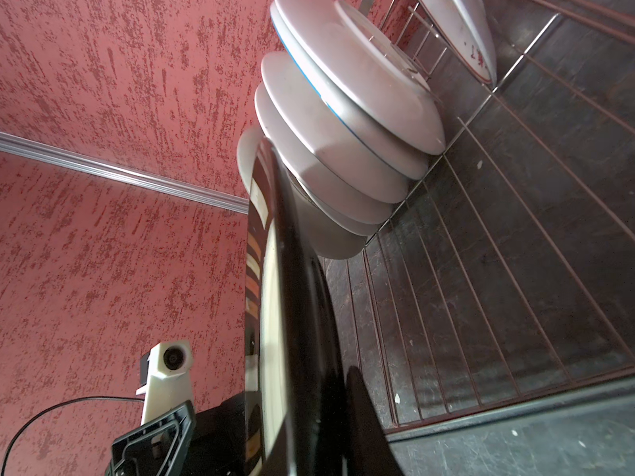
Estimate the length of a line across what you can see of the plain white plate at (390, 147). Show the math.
Actual size ~ 15.6 cm
Edge pixels: (277, 32), (422, 176)
Size in the image = sqrt((422 - 277)**2 + (176 - 32)**2) = 204 px
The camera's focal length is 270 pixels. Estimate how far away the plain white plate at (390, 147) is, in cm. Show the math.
Distance = focal length * actual size / size in the image = 270 * 15.6 / 204 = 20.6 cm
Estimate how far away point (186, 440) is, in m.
0.174
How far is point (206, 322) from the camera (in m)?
0.738
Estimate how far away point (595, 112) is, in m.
0.176
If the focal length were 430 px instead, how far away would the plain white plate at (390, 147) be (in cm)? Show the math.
Distance = focal length * actual size / size in the image = 430 * 15.6 / 204 = 32.9 cm
